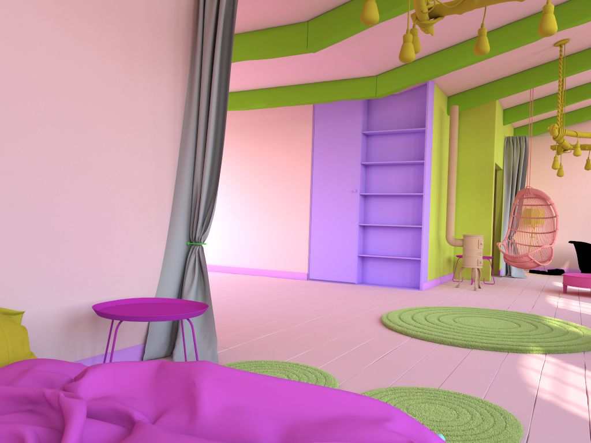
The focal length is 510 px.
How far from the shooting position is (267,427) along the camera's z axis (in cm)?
136

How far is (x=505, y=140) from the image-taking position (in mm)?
10215

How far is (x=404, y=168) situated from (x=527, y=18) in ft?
8.44

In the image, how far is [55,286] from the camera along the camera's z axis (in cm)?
272

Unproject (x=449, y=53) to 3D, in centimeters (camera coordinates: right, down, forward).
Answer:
(194, -218, 641)

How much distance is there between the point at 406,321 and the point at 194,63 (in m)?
2.88

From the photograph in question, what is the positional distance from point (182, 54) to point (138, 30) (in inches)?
15.8

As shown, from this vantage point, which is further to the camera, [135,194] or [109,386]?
[135,194]

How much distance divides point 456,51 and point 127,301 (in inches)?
207

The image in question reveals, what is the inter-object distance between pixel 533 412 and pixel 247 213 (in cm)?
663

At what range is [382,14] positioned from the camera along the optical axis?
4723 mm

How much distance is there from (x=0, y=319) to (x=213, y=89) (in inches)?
79.0

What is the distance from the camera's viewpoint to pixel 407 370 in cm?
328

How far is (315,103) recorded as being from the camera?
7440mm

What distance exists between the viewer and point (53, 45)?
105 inches

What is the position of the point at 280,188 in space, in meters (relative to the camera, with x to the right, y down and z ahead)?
(-0.25, -0.64, 8.50)

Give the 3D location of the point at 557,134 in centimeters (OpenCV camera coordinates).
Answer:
(355, -126, 693)

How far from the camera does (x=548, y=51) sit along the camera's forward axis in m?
7.24

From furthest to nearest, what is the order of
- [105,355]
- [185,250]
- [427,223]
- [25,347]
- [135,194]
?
[427,223] → [185,250] → [135,194] → [105,355] → [25,347]

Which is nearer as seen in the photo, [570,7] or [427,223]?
[570,7]

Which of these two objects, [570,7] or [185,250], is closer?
[185,250]

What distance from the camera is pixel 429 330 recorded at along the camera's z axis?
434 centimetres

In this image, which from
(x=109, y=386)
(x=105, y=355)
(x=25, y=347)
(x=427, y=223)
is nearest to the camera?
(x=109, y=386)
